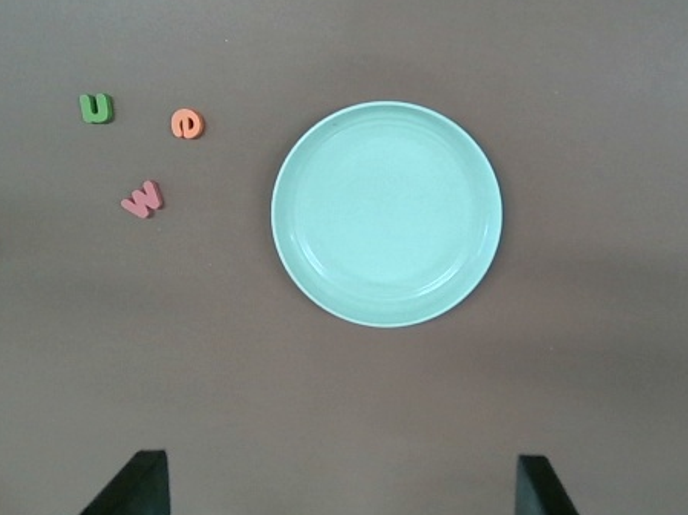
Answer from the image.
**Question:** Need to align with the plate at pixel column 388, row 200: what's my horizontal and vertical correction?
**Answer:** Right by 0.6 inches and up by 2.5 inches.

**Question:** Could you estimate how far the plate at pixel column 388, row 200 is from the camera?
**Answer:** ~20.8 inches.

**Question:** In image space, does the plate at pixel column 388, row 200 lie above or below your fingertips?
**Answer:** Above.

